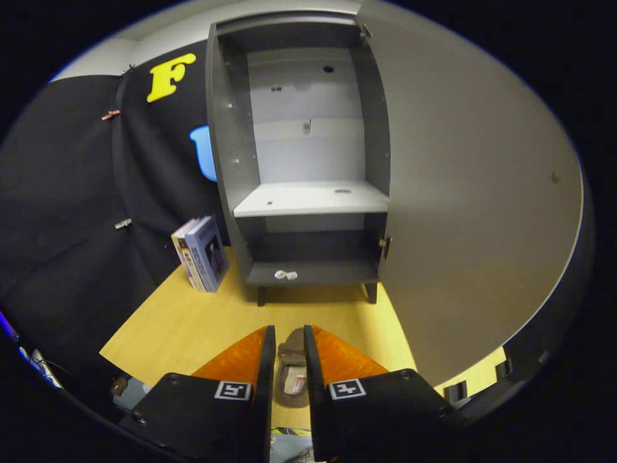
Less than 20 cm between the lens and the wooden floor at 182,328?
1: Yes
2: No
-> 2
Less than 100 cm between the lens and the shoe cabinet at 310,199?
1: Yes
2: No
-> 1
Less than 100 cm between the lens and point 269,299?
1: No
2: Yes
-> 2
